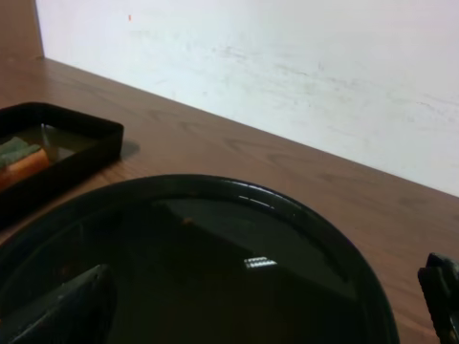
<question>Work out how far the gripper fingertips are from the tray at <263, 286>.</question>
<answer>roughly 23.1 centimeters</answer>
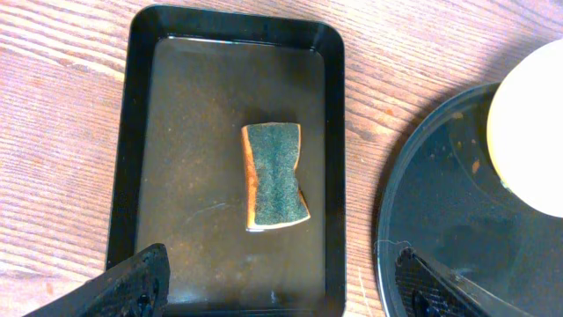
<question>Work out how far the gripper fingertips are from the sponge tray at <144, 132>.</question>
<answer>roughly 21.8 centimeters</answer>
